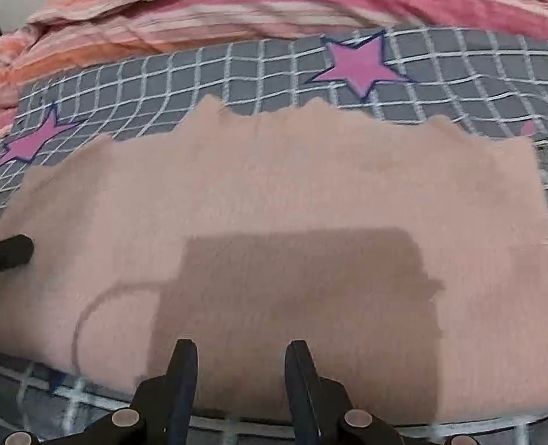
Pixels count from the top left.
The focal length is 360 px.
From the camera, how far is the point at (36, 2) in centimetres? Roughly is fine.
~80cm
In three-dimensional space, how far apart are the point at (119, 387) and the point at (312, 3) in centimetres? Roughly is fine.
~46cm
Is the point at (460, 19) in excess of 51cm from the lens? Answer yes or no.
no
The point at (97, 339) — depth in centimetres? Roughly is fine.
~15cm
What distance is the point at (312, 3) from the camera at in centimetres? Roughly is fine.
~40cm
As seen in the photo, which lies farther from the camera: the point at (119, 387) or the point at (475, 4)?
the point at (475, 4)
